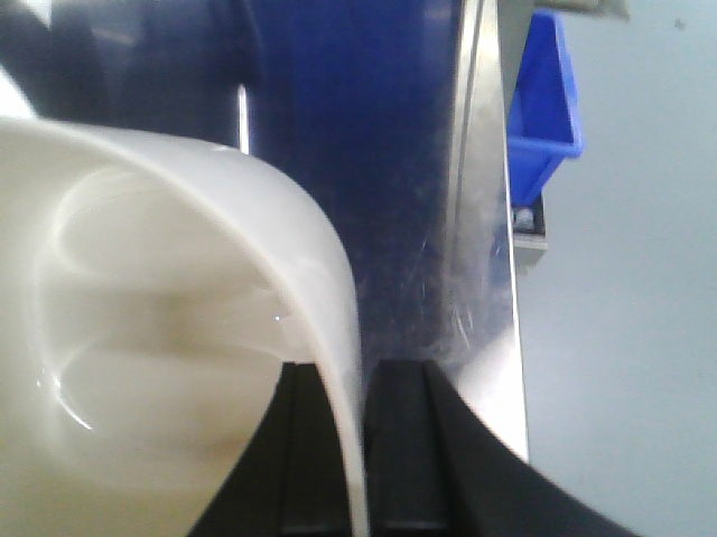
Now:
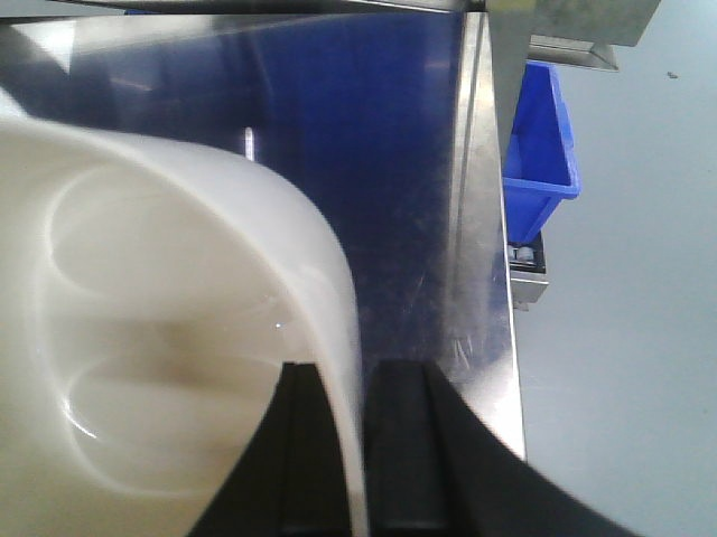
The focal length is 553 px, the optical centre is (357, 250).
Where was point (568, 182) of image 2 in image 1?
[571, 140]
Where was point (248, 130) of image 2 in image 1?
[239, 87]
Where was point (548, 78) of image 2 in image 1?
[553, 29]
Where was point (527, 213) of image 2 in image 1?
[527, 173]
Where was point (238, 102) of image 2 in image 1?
[225, 57]
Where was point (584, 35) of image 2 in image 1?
out of view
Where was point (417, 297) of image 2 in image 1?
[415, 271]
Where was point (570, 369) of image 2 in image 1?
[566, 329]
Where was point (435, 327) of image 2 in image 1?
[434, 303]
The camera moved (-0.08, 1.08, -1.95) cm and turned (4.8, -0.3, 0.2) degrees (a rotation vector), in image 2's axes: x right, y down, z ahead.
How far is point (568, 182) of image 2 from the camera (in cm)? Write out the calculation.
Same point in image 1: (571, 140)
Lens distortion: small
Without the rotation = (571, 140) rotated by (-4.8, 0.3, -0.2) degrees = (571, 187)
Disparity in y = 187 - 182 = 5 px, too small to triangulate
Depth ≈ 102.9 cm
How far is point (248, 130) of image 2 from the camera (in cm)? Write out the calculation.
Same point in image 1: (239, 87)
Lens distortion: small
Without the rotation = (239, 87) rotated by (-4.8, 0.3, -0.2) degrees = (244, 137)
Disparity in y = 137 - 130 = 7 px, too small to triangulate
Depth ≈ 44.9 cm
